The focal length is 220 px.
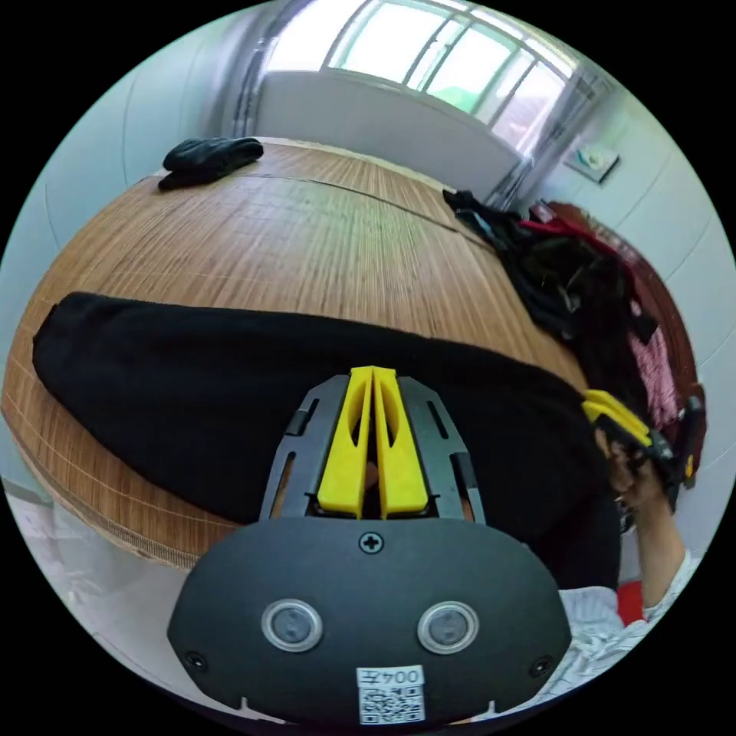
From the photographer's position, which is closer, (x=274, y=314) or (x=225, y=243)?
(x=274, y=314)

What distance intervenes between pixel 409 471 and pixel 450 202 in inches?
42.39

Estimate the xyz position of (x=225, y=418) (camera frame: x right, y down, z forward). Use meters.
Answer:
(-0.106, 0.031, 0.131)

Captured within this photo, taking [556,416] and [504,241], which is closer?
[556,416]

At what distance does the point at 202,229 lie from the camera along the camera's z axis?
0.814 ft

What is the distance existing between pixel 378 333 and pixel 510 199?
256.6 cm

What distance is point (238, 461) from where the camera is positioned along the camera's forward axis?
123 mm

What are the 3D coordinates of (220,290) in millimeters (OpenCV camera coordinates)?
(-188, -103, 214)

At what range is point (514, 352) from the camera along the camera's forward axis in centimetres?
36.1

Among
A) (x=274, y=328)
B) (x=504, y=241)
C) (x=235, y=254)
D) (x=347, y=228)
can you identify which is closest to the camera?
(x=274, y=328)

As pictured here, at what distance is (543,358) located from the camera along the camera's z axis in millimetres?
401

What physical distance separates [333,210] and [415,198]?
0.417m

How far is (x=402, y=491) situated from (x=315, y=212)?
0.479 metres

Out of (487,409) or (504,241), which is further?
(504,241)

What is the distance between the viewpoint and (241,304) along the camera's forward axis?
21.7 centimetres

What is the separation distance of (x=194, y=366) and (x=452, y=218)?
0.832 meters

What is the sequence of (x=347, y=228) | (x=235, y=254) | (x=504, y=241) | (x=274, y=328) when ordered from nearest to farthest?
(x=274, y=328) → (x=235, y=254) → (x=347, y=228) → (x=504, y=241)

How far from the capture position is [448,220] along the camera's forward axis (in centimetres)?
58.5

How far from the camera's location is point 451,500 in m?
0.061

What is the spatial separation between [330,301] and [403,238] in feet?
0.888

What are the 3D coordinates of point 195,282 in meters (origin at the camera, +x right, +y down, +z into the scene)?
(-0.228, -0.119, 0.207)

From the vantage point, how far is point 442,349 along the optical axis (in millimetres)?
228

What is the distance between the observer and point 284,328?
0.572 ft
